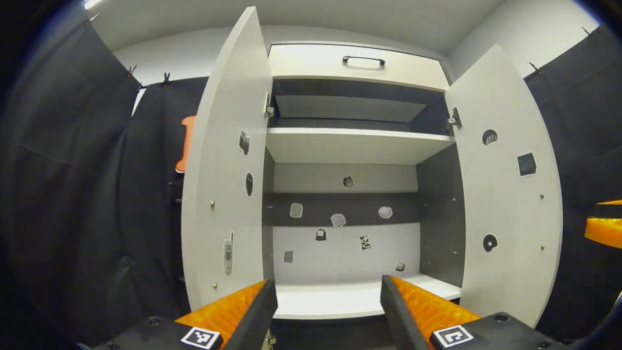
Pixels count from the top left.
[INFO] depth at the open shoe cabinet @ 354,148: 62.2 centimeters
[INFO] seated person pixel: No seated person in view
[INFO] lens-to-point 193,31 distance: 163.8 centimeters
